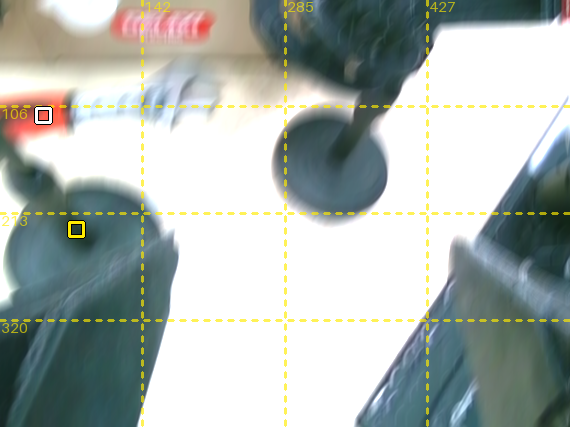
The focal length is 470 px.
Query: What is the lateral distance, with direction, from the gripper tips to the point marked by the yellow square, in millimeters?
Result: 167 mm to the left.
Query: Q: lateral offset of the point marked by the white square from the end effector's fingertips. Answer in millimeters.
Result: 236 mm to the left.
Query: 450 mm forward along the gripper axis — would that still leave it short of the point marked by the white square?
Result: No.
